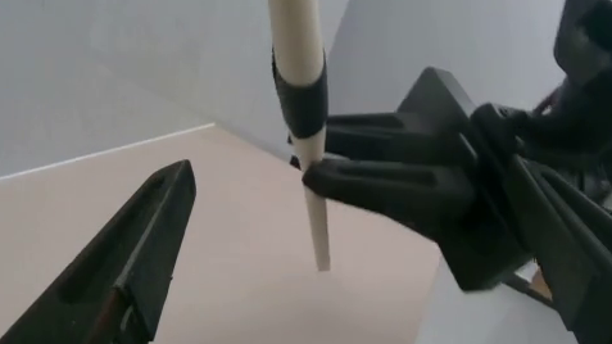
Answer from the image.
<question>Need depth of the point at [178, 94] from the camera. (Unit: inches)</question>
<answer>32.3 inches</answer>
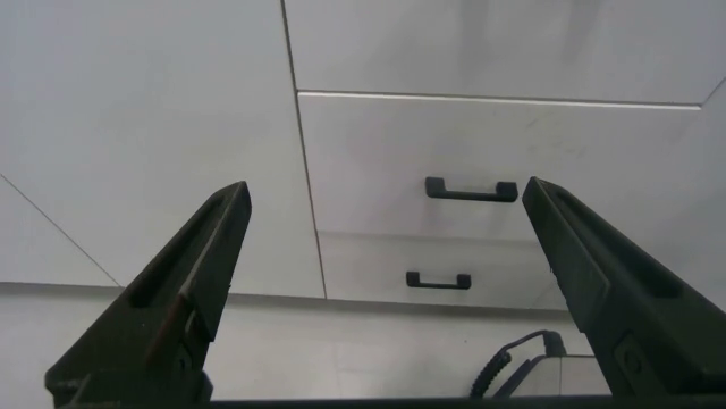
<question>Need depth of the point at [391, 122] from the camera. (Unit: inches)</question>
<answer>14.0 inches</answer>
